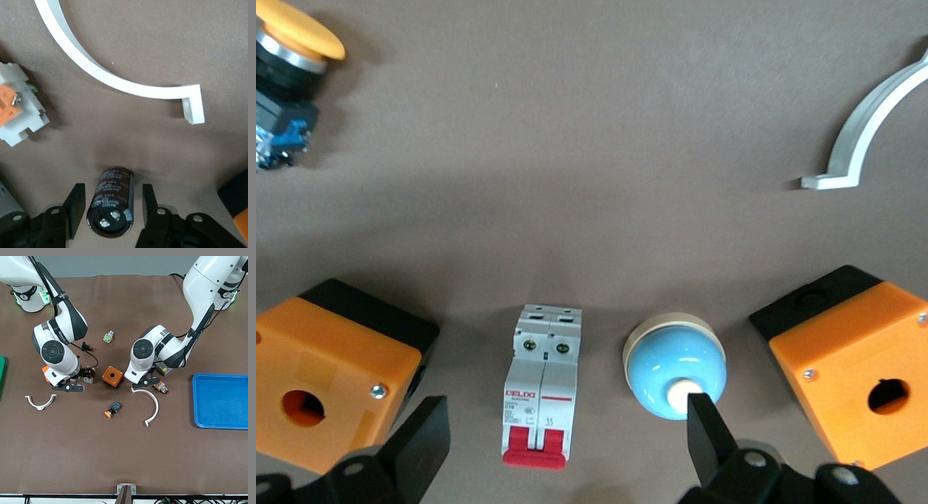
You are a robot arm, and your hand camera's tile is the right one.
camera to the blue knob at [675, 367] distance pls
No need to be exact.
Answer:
23 cm
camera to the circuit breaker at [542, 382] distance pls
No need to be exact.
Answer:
20 cm
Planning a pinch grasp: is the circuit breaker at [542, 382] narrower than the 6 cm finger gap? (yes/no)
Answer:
Yes
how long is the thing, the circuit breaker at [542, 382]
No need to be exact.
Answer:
9 cm
